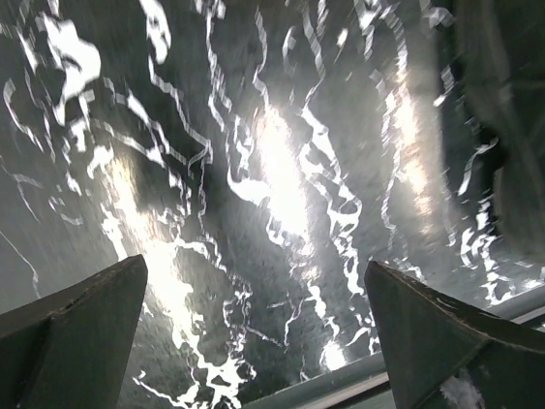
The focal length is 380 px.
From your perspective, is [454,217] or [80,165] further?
[454,217]

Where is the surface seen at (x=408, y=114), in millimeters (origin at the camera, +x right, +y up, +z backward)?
(101, 67, -287)

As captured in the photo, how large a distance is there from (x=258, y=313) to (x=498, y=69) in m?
0.24

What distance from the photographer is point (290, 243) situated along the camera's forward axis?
288 mm

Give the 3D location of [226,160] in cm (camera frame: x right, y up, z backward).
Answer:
(-3.2, 3.0, -26.3)

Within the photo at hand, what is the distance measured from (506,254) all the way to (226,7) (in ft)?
1.01

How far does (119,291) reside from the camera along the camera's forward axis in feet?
0.39

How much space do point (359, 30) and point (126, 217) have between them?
0.20m

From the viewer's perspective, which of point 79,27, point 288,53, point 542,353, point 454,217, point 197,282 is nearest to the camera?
point 542,353

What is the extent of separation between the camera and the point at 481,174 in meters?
0.31

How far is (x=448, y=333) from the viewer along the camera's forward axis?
0.09 meters

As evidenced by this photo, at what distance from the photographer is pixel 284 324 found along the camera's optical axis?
30.2cm

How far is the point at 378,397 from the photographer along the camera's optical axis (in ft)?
1.12

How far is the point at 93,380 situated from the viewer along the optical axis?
0.10 metres

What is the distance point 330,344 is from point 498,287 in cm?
16.6

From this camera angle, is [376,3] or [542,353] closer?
[542,353]

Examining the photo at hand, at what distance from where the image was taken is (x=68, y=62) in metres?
0.23

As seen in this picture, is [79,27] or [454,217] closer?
[79,27]

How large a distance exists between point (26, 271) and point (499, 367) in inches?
10.85

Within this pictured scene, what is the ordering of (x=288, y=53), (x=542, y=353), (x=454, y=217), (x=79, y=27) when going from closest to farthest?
(x=542, y=353) → (x=79, y=27) → (x=288, y=53) → (x=454, y=217)

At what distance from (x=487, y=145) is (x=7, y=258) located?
0.37m

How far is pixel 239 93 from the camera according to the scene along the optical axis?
0.26 m

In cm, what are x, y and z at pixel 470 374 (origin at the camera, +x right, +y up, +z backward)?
(4.0, -3.5, -7.6)
